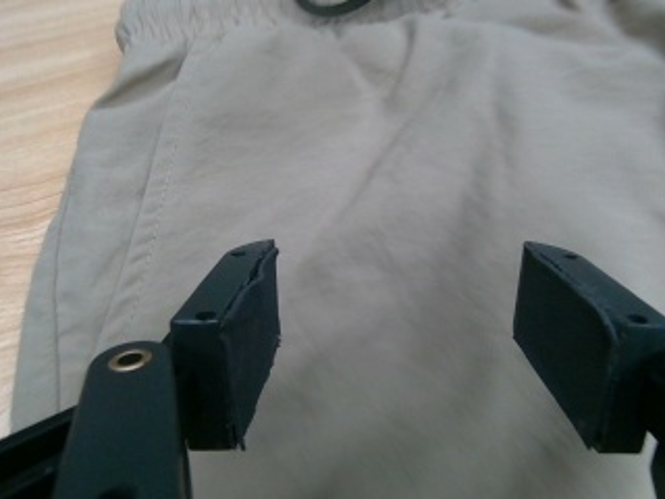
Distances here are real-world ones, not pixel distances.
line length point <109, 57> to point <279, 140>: 9.9 cm
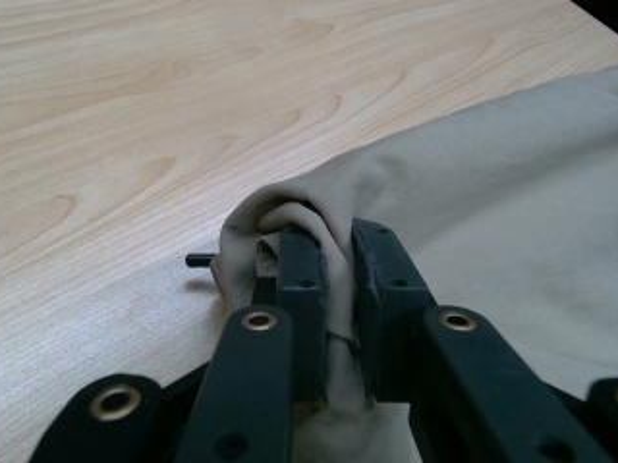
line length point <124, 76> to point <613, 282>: 26.5 cm
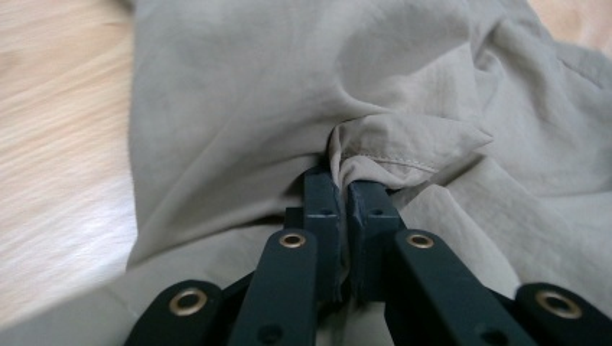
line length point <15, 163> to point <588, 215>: 21.1 cm
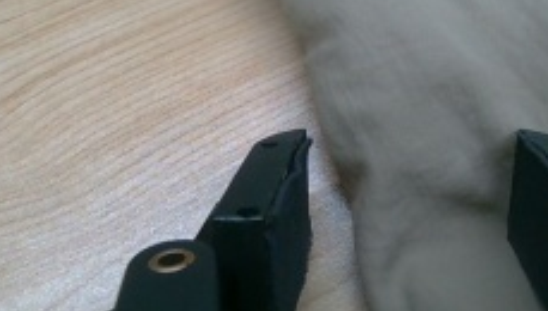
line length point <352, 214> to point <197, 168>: 4.2 cm
